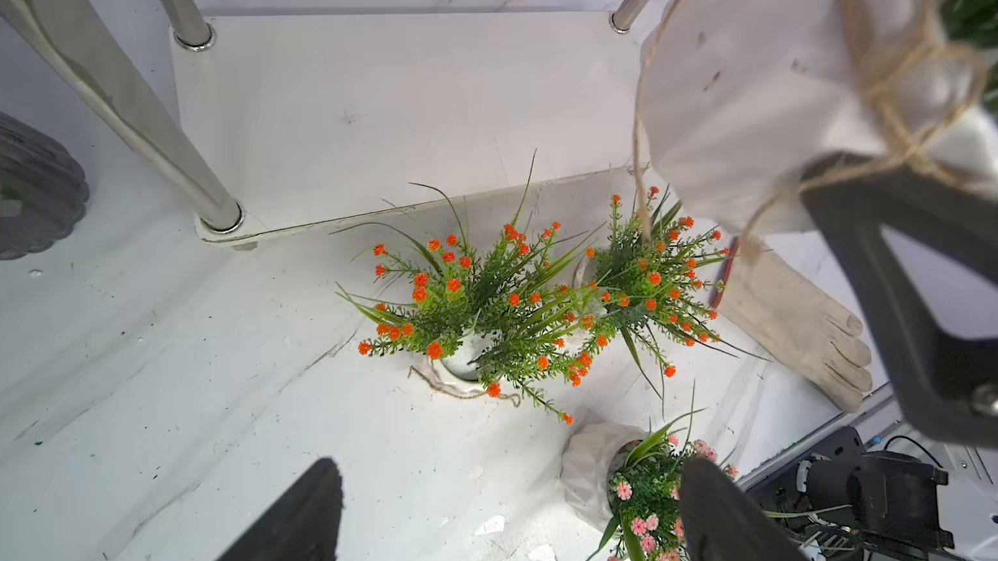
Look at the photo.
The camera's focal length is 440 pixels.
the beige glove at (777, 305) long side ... 10 inches
